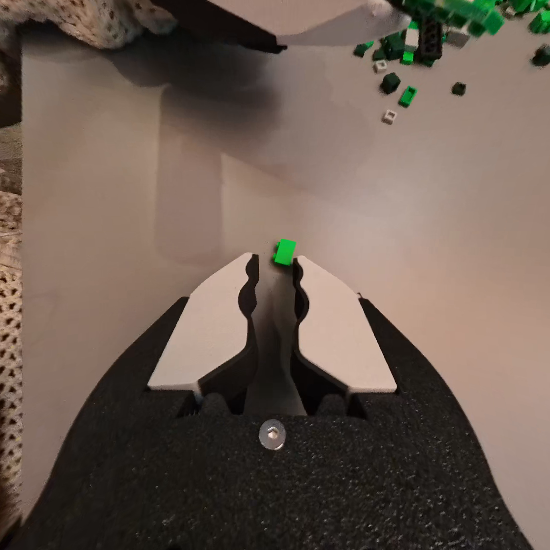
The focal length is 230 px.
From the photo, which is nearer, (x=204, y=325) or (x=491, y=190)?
(x=204, y=325)

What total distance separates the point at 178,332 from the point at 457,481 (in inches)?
3.12

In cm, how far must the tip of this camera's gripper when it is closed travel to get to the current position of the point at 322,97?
13.5

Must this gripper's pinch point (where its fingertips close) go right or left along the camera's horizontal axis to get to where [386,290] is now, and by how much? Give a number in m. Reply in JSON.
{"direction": "right", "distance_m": 0.071}

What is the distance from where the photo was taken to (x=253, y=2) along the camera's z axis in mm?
102

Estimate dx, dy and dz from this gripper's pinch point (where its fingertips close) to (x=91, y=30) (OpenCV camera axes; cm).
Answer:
(-13.1, -16.5, 2.1)

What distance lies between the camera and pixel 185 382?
6.3 centimetres

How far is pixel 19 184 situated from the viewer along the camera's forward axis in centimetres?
16.4

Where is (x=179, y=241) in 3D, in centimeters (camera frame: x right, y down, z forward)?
(-6.3, -2.2, 15.2)

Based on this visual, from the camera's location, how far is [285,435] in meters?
0.05

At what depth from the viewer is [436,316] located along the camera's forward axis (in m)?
0.15

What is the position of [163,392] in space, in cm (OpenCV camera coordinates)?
(-2.9, 3.1, 6.1)

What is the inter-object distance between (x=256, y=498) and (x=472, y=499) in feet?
0.13

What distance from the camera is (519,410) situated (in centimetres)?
13.5

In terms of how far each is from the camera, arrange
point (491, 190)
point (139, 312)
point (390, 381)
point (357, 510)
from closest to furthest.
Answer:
point (357, 510) < point (390, 381) < point (139, 312) < point (491, 190)

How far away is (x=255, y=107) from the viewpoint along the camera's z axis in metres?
0.17

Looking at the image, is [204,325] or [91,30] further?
[91,30]

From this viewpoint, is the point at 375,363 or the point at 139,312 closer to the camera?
the point at 375,363

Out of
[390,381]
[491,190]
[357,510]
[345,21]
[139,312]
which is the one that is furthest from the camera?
[491,190]

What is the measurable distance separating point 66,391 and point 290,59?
276 millimetres

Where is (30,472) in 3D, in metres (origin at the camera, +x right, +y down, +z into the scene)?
(-0.131, 0.106, 0.123)

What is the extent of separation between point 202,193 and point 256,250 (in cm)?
5.5

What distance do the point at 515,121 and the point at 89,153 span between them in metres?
0.32

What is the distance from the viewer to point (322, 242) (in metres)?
0.15

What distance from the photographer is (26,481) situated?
0.12 metres

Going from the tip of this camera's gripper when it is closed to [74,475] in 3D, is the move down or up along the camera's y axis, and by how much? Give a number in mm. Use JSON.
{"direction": "down", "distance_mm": 50}

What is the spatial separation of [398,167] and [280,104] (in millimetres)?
99
